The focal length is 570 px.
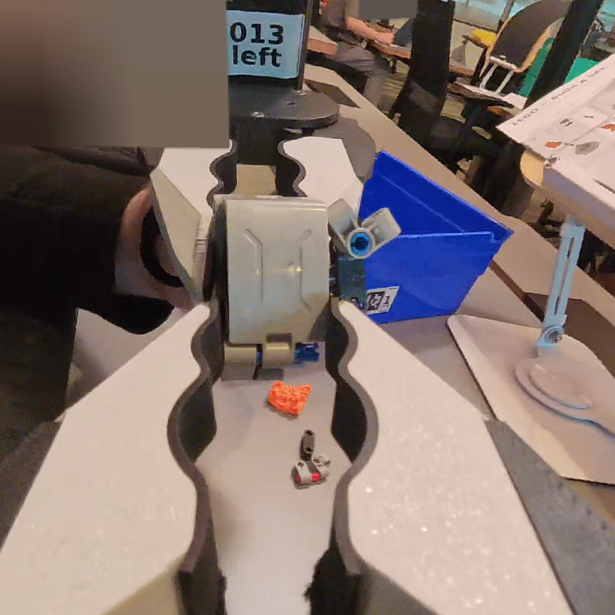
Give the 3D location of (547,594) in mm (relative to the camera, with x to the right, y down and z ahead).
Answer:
(28, 34, 66)

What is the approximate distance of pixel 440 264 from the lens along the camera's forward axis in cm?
54.9

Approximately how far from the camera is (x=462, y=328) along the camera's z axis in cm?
59.9

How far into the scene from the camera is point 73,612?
0.060 meters

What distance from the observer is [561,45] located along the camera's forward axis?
3.738ft

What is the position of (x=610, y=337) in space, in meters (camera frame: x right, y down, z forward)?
(0.349, 0.041, 0.688)

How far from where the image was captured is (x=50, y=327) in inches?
15.37

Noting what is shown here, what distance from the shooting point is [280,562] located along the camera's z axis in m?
0.306

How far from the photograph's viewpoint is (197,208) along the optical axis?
0.176 metres

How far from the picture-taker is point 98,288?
35.8cm

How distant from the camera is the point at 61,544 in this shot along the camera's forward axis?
0.223ft
